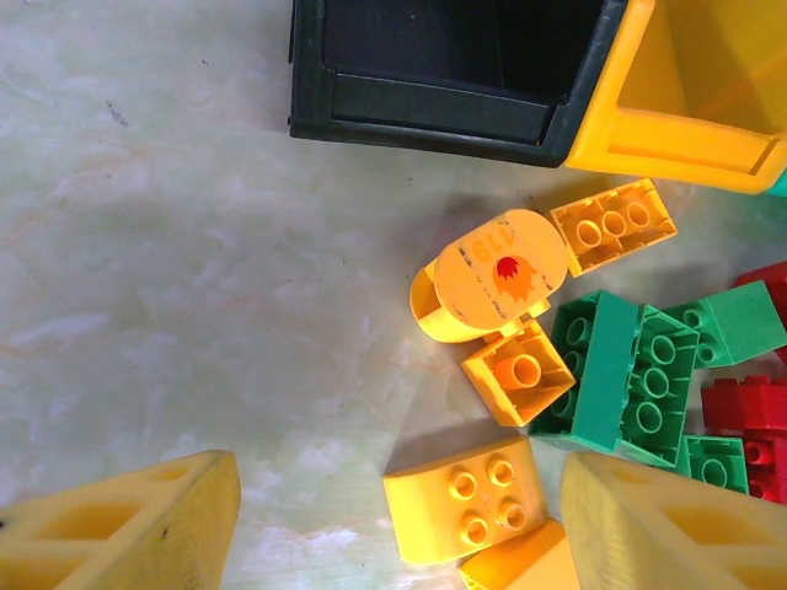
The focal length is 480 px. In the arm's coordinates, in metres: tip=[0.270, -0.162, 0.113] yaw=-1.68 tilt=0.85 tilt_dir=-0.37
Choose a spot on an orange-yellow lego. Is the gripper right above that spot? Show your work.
Orange-yellow lego: at (466, 499)
Going straight down, the gripper lands at: (324, 444)
Error right in the picture ≈ 0.049 m
Error up in the picture ≈ -0.018 m
Picture right, in the arm's axes = (cos(yaw), sin(yaw)) = (cos(-1.68), sin(-1.68)) = (-0.109, -0.994)
Picture up, in the arm's axes = (-sin(yaw), cos(yaw)) = (0.994, -0.109)
Move = error right × picture right + error up × picture up = 0.049 × (-0.109, -0.994) + (-0.018) × (0.994, -0.109) = (-0.023, -0.047) m
New position = tip + move = (0.270, -0.162) + (-0.023, -0.047) = (0.247, -0.209) m
Distance to move = √((-0.023)² + (-0.047)²) = 0.052 m
Lined up (within 0.02 m)? 0.052 ≥ 0.02, so no
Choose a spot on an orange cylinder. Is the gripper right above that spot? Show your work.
Orange cylinder: at (492, 273)
Going straight down, the gripper lands at: (324, 444)
Error right in the picture ≈ 0.056 m
Error up in the picture ≈ 0.066 m
Picture right, in the arm's axes = (cos(yaw), sin(yaw)) = (cos(-1.68), sin(-1.68)) = (-0.109, -0.994)
Picture up, in the arm's axes = (-sin(yaw), cos(yaw)) = (0.994, -0.109)
Move = error right × picture right + error up × picture up = 0.056 × (-0.109, -0.994) + 0.066 × (0.994, -0.109) = (0.060, -0.063) m
New position = tip + move = (0.270, -0.162) + (0.060, -0.063) = (0.330, -0.225) m
Distance to move = √(0.060² + (-0.063)²) = 0.087 m
Lined up (within 0.02 m)? 0.087 ≥ 0.02, so no
